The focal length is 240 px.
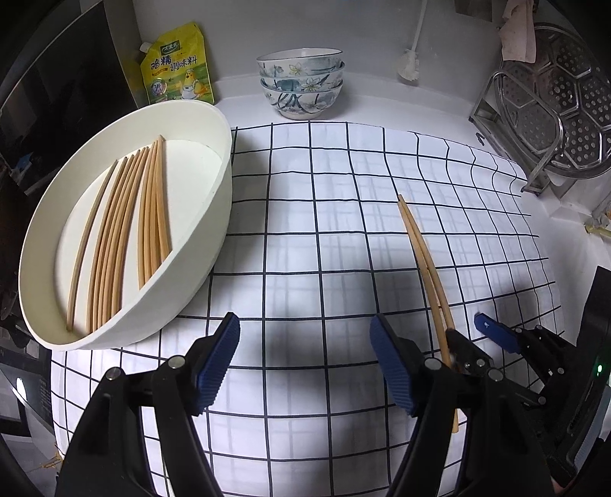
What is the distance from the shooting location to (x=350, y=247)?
8.32 inches

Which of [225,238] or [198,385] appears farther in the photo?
[225,238]

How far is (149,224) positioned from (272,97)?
223 millimetres

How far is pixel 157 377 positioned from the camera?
6.3 cm

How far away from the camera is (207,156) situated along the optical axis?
0.230m

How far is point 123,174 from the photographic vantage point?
0.218 meters

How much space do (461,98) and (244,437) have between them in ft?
2.128

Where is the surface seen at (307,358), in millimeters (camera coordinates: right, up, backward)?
(2, -78, -168)

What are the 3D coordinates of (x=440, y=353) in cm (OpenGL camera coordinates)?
(11.9, -8.5, -16.9)

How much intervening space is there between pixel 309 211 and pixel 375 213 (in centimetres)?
6.9

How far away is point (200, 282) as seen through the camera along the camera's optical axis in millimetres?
167

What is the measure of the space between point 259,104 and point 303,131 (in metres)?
0.145

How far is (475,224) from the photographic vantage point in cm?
23.1

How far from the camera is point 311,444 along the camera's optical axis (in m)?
0.136

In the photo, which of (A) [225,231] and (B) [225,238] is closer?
(A) [225,231]

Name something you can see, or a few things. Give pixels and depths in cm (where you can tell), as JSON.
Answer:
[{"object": "yellow seasoning pouch", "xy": [178, 67]}, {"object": "white oval basin", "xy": [214, 214], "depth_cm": 14.3}, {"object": "checked cloth", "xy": [325, 229], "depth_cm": 21.8}, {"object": "metal rack", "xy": [542, 115]}]

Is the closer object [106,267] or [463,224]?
[106,267]

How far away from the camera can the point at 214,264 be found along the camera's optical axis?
199 millimetres
